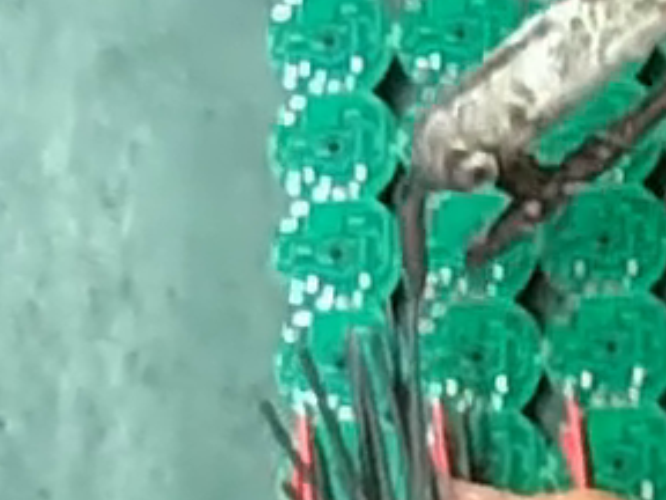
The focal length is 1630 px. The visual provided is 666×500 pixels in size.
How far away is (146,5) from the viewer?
28.8cm

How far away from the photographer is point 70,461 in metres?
0.27

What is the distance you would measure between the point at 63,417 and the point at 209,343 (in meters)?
0.03

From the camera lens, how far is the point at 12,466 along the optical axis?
272 millimetres

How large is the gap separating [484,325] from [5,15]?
0.328 feet

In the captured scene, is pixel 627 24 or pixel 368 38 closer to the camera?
pixel 627 24

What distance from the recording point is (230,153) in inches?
11.01

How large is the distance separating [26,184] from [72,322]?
0.082 feet

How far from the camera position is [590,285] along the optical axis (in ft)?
0.86

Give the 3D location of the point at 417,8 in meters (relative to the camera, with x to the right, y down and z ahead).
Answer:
(0.014, -0.040, 0.274)

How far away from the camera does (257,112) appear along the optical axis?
281mm

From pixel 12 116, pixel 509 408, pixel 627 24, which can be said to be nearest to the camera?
pixel 627 24

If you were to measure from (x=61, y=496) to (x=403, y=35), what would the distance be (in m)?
0.09

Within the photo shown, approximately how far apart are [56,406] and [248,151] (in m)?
0.05

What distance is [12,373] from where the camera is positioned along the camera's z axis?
276 mm

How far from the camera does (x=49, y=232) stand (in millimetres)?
279

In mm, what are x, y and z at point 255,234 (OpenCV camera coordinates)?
(-13, -2, 276)

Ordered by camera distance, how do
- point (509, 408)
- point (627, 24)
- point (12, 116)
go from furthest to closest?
point (12, 116)
point (509, 408)
point (627, 24)

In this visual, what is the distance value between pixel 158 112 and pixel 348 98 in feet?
0.11

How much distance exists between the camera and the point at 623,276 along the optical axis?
10.26 inches

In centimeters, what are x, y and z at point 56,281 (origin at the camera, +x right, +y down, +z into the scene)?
(-4.6, 0.5, 27.7)

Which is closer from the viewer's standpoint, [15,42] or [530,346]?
[530,346]

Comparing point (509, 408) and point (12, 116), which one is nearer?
point (509, 408)
